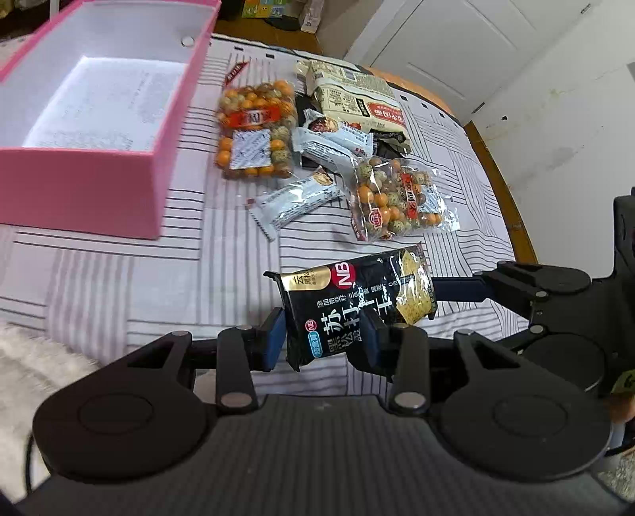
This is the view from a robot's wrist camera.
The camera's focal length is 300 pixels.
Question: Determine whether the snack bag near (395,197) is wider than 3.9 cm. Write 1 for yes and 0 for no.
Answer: 1

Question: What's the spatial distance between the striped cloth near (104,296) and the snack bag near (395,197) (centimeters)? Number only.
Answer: 30.2

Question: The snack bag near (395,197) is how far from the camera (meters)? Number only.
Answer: 0.321

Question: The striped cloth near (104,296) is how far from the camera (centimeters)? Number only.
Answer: 18.8

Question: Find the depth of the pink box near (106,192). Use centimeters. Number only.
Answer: 15.4

